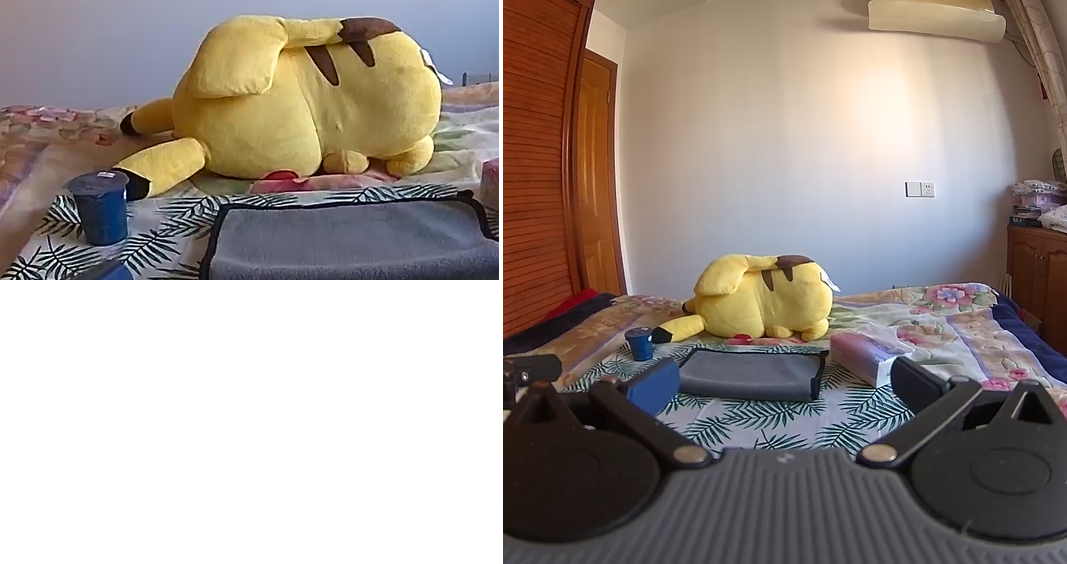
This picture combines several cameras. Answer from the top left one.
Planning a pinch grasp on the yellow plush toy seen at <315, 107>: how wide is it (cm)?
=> about 22.6 cm
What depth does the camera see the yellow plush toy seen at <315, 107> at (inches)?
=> about 32.7 in
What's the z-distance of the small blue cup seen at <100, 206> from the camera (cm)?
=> about 59.4 cm
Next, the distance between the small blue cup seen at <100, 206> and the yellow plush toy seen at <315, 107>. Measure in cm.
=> about 34.5 cm
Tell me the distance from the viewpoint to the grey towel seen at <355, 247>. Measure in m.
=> about 0.592 m
